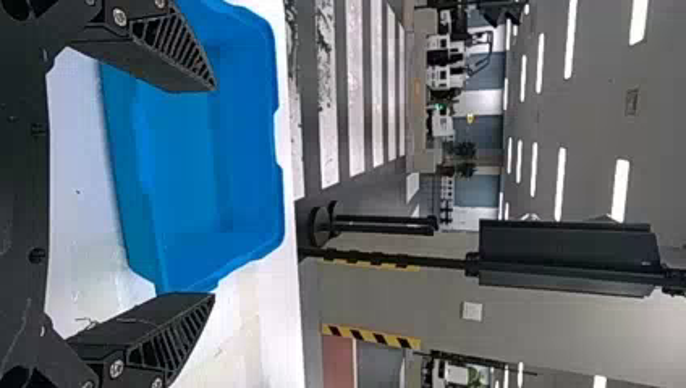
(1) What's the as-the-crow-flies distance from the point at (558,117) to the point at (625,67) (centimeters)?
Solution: ~231.7 centimeters
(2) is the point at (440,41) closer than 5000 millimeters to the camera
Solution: no
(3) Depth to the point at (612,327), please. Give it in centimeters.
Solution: About 215.2 centimeters.
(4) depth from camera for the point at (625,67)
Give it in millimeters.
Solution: It's 3711 millimeters away.
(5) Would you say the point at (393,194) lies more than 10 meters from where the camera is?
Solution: no
